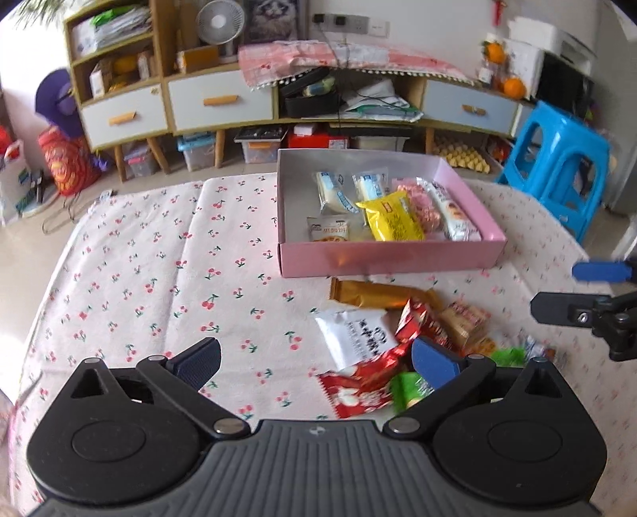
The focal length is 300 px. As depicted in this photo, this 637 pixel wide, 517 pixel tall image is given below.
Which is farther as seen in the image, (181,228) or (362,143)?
(362,143)

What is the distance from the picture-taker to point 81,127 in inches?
32.14

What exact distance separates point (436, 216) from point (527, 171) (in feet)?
3.445

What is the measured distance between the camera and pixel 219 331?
0.242 metres

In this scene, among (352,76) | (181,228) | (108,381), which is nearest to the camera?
(108,381)

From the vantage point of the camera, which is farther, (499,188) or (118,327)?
(499,188)

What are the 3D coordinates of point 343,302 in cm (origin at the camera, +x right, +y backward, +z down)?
(2.4, -25.2, 2.7)

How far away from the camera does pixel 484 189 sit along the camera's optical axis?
433 mm

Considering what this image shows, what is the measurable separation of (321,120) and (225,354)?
3.084 ft

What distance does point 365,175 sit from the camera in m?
0.382

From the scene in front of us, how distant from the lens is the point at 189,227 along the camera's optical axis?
1.091ft

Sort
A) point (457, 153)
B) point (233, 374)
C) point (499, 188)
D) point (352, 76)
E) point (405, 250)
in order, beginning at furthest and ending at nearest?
1. point (457, 153)
2. point (352, 76)
3. point (499, 188)
4. point (405, 250)
5. point (233, 374)

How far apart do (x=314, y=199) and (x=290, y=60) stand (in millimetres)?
718

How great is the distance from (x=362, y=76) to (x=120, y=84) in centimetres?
91.1

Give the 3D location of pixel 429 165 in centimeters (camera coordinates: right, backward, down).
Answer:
(17.4, -41.0, -16.0)

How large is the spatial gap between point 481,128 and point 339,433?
1.318 m

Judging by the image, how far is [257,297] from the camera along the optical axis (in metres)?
0.268

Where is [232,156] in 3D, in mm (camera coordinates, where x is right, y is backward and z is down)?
(-334, -1096, -458)

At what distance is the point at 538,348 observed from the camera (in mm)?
220

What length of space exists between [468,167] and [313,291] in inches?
46.84

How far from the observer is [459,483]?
3.8 centimetres

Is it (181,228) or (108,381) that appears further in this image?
(181,228)

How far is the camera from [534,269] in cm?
31.0
